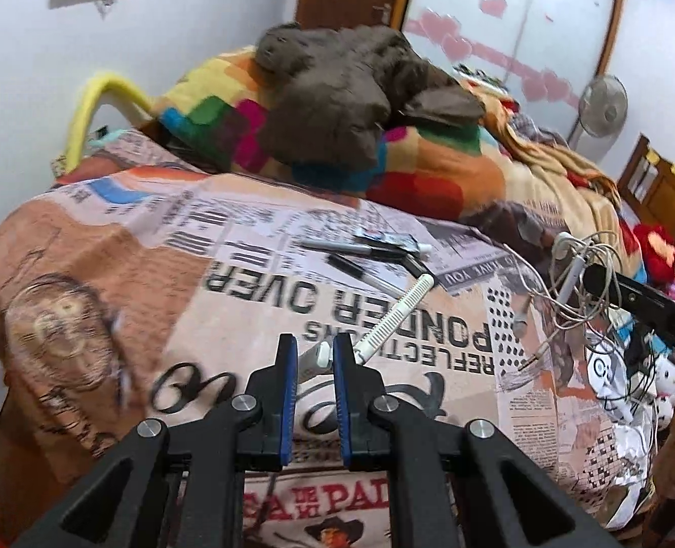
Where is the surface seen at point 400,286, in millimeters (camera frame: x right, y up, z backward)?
(74, -15, -356)

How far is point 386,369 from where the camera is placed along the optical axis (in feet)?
0.93

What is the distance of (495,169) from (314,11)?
8.432 ft

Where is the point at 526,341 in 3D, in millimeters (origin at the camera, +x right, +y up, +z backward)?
(240, -86, -334)

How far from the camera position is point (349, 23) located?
2.01m

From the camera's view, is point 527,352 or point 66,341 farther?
point 527,352

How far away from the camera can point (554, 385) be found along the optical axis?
0.967 ft

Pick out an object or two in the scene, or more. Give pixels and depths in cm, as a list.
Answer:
- newspaper-print bedspread (235,304): 30.0 cm
- colourful blanket (418,167): 51.8 cm
- brown jacket (347,91): 39.4 cm
- yellow bar (85,107): 72.5 cm
- white ribbed plastic stick (395,317): 17.0 cm
- small tube (392,242): 39.2 cm

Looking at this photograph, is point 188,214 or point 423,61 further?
point 423,61

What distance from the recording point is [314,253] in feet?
1.21

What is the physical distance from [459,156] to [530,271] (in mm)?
250

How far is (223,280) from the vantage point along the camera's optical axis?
31.8 centimetres

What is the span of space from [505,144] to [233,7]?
1.85 metres

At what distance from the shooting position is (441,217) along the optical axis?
0.53 meters

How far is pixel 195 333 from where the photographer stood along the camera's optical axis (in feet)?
0.87

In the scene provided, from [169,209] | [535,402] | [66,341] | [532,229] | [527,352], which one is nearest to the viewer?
[66,341]

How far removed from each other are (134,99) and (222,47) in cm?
84.9

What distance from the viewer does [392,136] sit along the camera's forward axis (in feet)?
1.68
